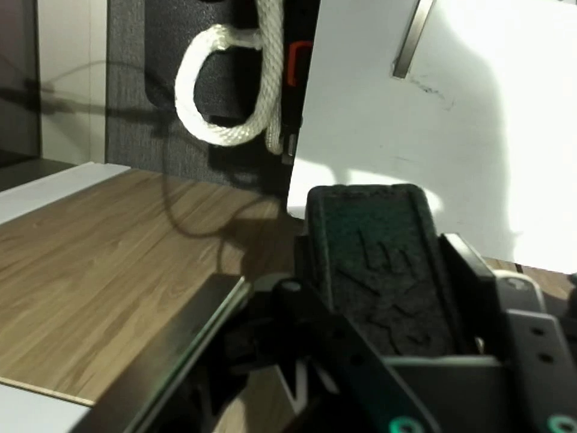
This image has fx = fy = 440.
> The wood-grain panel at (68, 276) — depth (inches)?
Approximately 28.4 inches.
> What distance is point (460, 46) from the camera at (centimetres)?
Approximately 32.7 centimetres.
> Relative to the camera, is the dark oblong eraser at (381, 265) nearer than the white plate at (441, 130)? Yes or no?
Yes.
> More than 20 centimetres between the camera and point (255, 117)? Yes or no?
Yes.
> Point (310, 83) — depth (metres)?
Approximately 0.359 metres.
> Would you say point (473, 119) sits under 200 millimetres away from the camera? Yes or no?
No.
